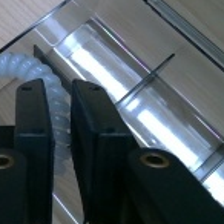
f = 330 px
### Report the depth value at the spot at pixel (23, 134). [centimetres]
7.2 cm

### Report the depth value at the spot at pixel (120, 215). [centimetres]
7.8 cm

### Is the spot at pixel (104, 125) at less than 10 cm from the camera?
yep

### Estimate how far from the lens the spot at pixel (89, 0) is. [centimetres]
21.0 cm

### Is the spot at pixel (94, 119) less than 14 cm from the camera?
yep

